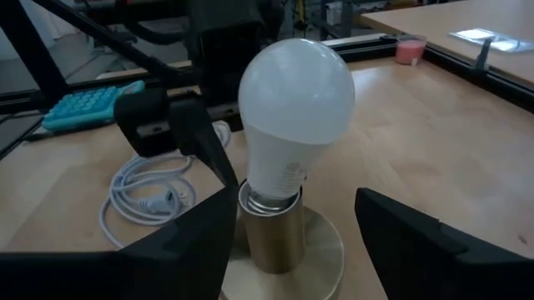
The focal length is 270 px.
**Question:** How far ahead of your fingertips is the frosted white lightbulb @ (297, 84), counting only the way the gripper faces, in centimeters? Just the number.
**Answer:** 0.5

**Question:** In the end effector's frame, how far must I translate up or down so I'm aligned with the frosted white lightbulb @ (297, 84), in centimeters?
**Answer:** 4.4 up

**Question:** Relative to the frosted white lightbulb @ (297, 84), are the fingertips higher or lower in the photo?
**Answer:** lower

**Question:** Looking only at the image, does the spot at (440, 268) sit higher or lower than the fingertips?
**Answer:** lower

